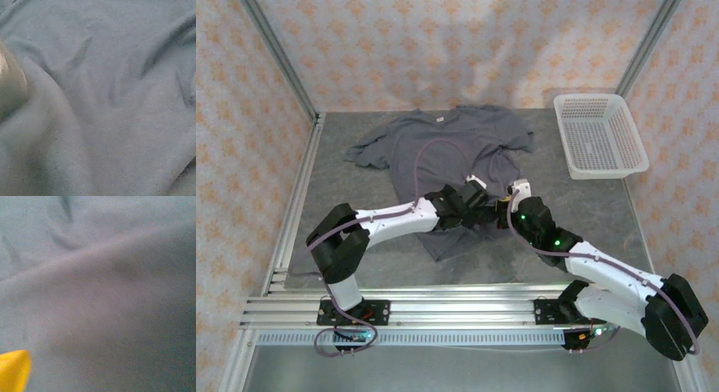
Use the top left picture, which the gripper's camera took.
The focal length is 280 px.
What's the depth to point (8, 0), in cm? Approx. 55.2 cm.
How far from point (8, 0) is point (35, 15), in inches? Approx. 4.0 in.
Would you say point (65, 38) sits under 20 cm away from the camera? No.
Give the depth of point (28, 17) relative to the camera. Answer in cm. Approx. 49.0 cm.
